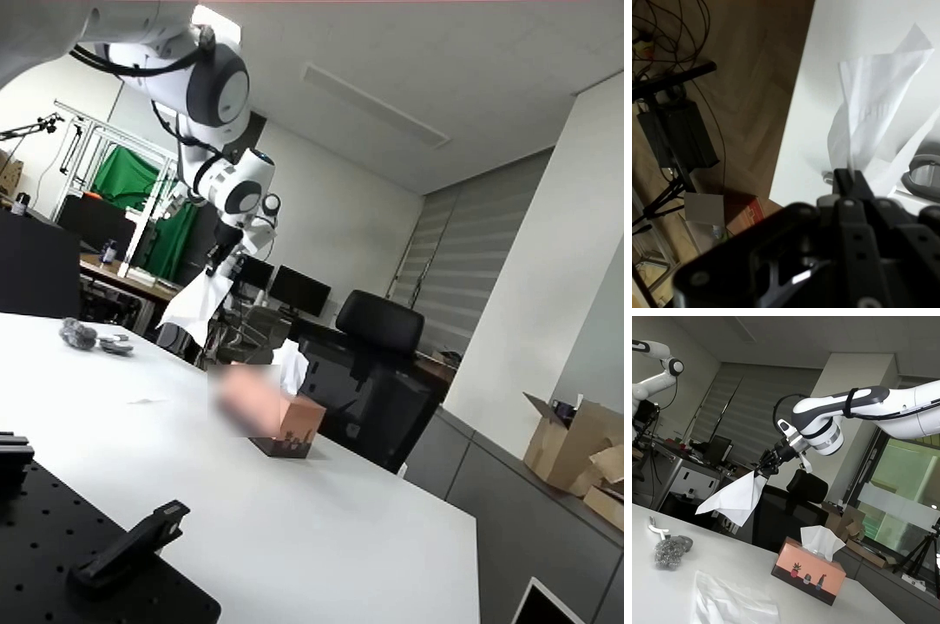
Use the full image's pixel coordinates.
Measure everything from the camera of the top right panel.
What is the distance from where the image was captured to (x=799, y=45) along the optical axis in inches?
48.35

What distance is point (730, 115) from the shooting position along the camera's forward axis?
1.591 m

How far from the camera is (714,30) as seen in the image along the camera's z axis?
1397 millimetres

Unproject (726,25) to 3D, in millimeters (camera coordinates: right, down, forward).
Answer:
(-253, -550, 1351)

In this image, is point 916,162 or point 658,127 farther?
point 658,127

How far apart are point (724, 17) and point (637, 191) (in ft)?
5.638

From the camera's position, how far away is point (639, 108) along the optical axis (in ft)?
6.059

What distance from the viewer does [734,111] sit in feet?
5.144

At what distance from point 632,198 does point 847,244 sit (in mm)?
2668

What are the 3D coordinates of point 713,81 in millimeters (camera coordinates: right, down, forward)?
(-354, -355, 1543)

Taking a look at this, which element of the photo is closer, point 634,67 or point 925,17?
point 925,17

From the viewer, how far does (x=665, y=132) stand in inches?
66.61

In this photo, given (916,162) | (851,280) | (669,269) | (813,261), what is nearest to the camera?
(851,280)

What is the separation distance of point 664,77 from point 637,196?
153.6cm

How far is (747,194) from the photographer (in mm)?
1808

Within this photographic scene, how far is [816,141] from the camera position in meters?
0.510

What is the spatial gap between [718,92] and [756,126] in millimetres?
258
